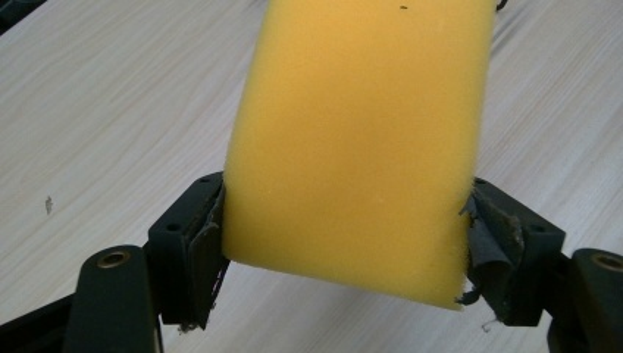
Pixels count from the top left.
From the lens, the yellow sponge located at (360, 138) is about 3.3 in away.
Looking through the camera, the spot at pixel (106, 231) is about 9.6 in away.
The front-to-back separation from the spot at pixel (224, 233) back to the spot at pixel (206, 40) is 8.1 in.
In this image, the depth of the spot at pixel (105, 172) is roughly 10.3 in.
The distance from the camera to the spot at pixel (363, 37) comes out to 3.4 in.
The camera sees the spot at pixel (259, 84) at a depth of 3.6 in.
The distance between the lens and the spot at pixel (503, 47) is 9.8 in.
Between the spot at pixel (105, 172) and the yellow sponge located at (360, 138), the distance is 10.0 in.
